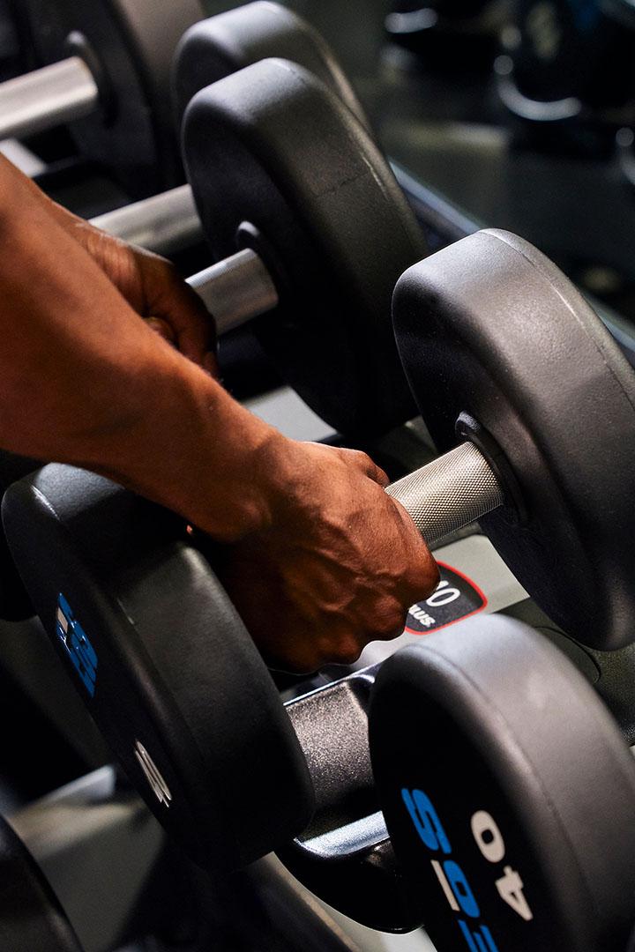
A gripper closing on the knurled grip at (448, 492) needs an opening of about 29 mm.
